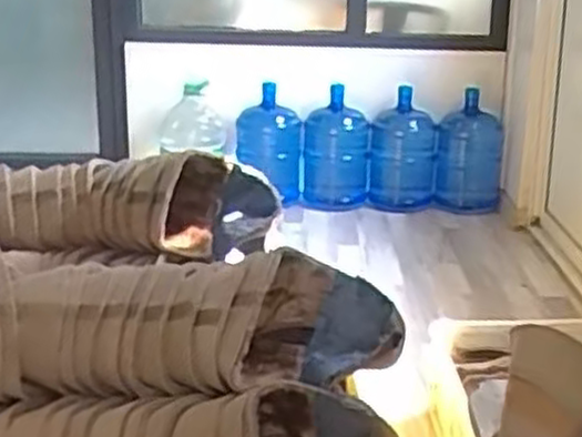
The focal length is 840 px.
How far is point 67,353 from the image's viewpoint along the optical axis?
1.045 metres

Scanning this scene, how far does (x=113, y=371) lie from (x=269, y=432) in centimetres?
21.9

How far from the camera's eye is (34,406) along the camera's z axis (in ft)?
3.474

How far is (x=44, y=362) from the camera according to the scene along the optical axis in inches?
41.23

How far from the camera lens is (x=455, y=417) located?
173.8 cm

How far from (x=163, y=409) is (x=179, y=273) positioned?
0.177m

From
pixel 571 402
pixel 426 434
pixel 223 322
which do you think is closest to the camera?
pixel 571 402

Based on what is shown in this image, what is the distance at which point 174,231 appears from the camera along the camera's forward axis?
61.20 inches

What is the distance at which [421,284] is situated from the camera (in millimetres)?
2859

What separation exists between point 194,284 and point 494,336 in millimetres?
1020

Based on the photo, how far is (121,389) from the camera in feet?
3.391

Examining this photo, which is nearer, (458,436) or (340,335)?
(340,335)

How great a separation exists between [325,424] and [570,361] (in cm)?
31.9

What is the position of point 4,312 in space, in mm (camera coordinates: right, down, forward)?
(-343, 112, 1038)

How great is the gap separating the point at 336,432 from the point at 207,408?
14.5 centimetres

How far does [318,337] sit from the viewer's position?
1.007 metres

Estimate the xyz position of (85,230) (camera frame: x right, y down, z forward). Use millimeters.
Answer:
(-378, 21, 1585)

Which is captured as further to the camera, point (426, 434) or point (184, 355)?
point (426, 434)

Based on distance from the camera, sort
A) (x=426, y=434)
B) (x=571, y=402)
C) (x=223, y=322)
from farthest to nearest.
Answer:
(x=426, y=434)
(x=223, y=322)
(x=571, y=402)

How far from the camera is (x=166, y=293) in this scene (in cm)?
104.4

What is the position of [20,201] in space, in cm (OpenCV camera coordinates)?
(-49.9, -3.3, 159.0)
